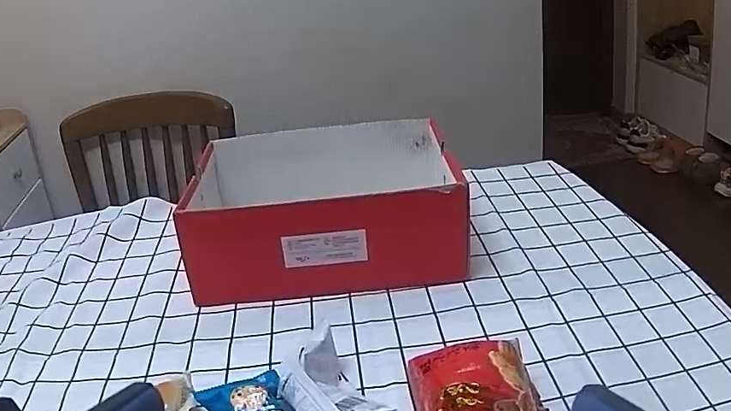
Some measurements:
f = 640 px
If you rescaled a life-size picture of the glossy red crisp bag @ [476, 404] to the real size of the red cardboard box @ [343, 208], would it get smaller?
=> No
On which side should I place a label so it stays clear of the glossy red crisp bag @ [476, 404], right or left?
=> Left
